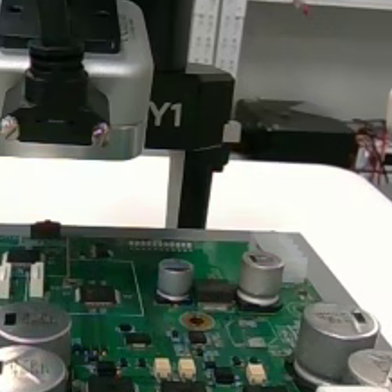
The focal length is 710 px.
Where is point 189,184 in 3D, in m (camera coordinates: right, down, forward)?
(-0.003, -0.004, 0.249)

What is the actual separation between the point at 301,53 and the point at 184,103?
9.092 feet

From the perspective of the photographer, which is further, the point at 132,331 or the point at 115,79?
the point at 132,331

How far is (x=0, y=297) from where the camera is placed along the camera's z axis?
0.643 feet

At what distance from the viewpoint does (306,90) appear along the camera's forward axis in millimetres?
2963

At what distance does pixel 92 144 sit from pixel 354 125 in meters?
2.830

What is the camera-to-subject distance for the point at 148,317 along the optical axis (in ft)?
0.634

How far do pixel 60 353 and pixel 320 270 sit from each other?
0.109 metres

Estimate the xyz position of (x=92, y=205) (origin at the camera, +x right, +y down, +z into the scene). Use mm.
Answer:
(-101, 10, 687)

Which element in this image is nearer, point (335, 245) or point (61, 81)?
point (61, 81)

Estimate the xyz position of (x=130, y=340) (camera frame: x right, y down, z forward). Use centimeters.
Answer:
(-1.7, 3.7, 17.9)

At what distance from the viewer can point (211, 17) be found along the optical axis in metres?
2.483

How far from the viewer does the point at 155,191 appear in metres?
0.752

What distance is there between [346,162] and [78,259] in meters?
2.555

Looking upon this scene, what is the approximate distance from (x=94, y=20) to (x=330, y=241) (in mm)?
527

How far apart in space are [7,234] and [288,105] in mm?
2782

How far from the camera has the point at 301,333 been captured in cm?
17.0

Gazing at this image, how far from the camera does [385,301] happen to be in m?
0.556

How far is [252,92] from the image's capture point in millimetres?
2924

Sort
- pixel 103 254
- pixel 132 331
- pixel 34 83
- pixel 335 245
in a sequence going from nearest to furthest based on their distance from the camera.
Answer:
pixel 34 83, pixel 132 331, pixel 103 254, pixel 335 245

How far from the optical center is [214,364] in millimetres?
172

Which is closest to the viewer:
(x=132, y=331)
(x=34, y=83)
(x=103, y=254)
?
(x=34, y=83)

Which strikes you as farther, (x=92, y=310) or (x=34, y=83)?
(x=92, y=310)
